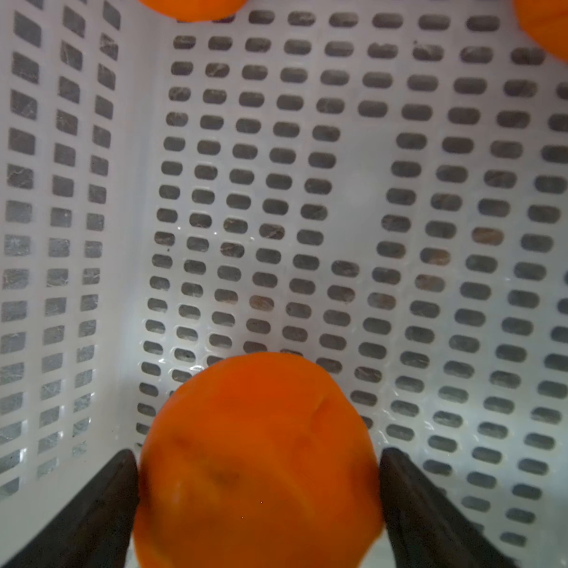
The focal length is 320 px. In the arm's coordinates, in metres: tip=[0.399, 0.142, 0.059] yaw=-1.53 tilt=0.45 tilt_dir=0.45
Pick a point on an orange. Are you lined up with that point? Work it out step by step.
Orange: pixel (258, 462)
Spot straight below the gripper: (262, 463)
Gap right in the picture ~ 0.002 m
Gap up in the picture ~ 0.010 m
Picture right, in the arm's axes = (cos(yaw), sin(yaw)) = (cos(-1.53), sin(-1.53)) = (0.041, -0.999)
Picture up, in the arm's axes = (-sin(yaw), cos(yaw)) = (0.999, 0.041)
Move = gap right * picture right + gap up * picture up = 0.002 * (0.041, -0.999) + 0.010 * (0.999, 0.041) = (0.010, -0.002) m
Target = tip + move = (0.399, 0.142) + (0.010, -0.002) = (0.409, 0.140) m
Distance to move = sqrt(0.010**2 + (-0.002)**2) = 0.010 m
Lined up (within 0.02 m)? 0.010 < 0.02, so yes
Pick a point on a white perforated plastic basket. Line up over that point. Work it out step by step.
White perforated plastic basket: pixel (116, 196)
Spot straight below the gripper: (262, 463)
Gap right in the picture ~ -0.074 m
Gap up in the picture ~ 0.083 m
Picture right, in the arm's axes = (cos(yaw), sin(yaw)) = (cos(-1.53), sin(-1.53)) = (0.041, -0.999)
Picture up, in the arm's axes = (-sin(yaw), cos(yaw)) = (0.999, 0.041)
Move = gap right * picture right + gap up * picture up = -0.074 * (0.041, -0.999) + 0.083 * (0.999, 0.041) = (0.080, 0.077) m
Target = tip + move = (0.399, 0.142) + (0.080, 0.077) = (0.479, 0.219) m
Distance to move = sqrt(0.080**2 + 0.077**2) = 0.111 m
Lined up to begin with (within 0.02 m)? 0.111 >= 0.02, so no
